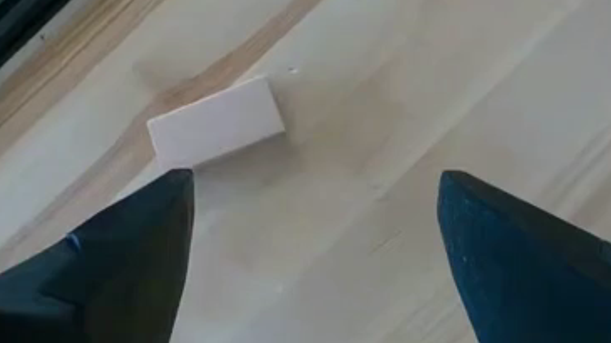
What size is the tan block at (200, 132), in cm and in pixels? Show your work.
Physical span ≈ 6.1 cm
Edges: (155, 150), (276, 102)
Span in the image = √((276 - 155)² + (150 - 102)²) = 130 px
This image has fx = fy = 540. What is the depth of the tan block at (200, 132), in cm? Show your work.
Distance from the camera = focal length × physical span / span in the image = 540 × 6.1 / 130 = 25.3 cm
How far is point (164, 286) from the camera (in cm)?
8.6
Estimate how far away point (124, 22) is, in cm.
28.3
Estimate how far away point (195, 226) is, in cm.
26.3
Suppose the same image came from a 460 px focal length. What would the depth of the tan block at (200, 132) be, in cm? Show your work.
Distance from the camera = focal length × physical span / span in the image = 460 × 6.1 / 130 = 21.6 cm
